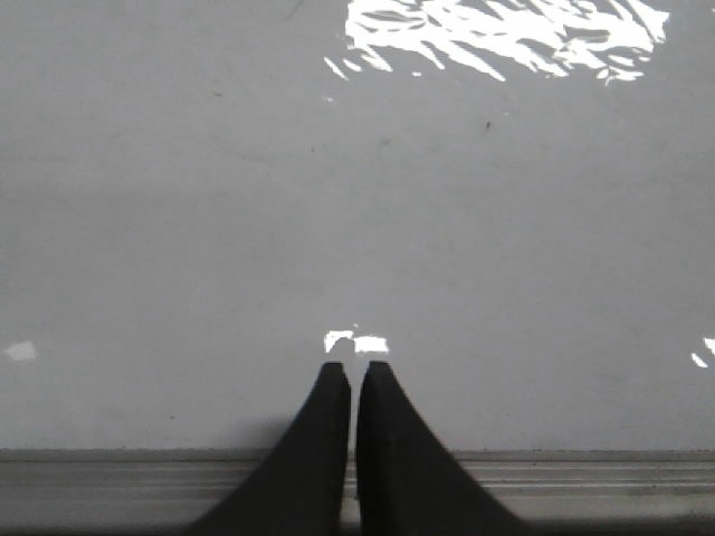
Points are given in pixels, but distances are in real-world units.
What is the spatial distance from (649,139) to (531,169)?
0.039m

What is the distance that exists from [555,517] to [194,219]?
12.3cm

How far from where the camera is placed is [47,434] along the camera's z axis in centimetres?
13.4

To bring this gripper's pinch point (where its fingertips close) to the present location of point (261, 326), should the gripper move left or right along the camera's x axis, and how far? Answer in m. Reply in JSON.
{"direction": "left", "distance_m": 0.025}

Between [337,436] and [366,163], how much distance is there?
0.087m

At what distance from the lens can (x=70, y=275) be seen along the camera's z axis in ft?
0.467

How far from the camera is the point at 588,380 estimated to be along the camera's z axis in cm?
15.2

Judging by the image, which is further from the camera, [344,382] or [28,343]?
[28,343]

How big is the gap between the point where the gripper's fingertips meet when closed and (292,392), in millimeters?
32

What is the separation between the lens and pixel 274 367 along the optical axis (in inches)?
5.63

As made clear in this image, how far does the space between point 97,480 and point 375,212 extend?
9.5cm

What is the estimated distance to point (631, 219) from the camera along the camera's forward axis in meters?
0.162

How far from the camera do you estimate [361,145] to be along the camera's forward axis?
15.5cm

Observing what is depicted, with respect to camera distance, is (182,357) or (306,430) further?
(182,357)

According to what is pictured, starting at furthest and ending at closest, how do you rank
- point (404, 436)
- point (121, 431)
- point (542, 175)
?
point (542, 175) > point (121, 431) > point (404, 436)

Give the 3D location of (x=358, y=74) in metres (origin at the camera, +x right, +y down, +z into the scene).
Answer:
(0.000, -0.050, 0.161)

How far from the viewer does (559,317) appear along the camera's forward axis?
15.4 cm

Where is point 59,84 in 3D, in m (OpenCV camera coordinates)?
(-0.081, -0.044, 0.150)

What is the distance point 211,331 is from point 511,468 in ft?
0.284

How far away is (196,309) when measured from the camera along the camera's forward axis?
14.4 cm

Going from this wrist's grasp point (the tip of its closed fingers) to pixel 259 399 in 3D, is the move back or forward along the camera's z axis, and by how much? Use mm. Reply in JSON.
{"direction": "forward", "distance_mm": 25}

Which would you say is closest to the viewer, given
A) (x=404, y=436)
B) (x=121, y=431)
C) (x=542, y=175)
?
(x=404, y=436)

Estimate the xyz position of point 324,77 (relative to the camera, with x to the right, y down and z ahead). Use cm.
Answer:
(-1.0, -4.9, 15.9)

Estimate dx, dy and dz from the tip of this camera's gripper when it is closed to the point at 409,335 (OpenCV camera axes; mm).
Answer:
(14, -9, 31)

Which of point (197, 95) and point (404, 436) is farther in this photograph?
point (197, 95)

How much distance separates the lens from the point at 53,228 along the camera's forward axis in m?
0.144

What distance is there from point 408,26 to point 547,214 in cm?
7.0
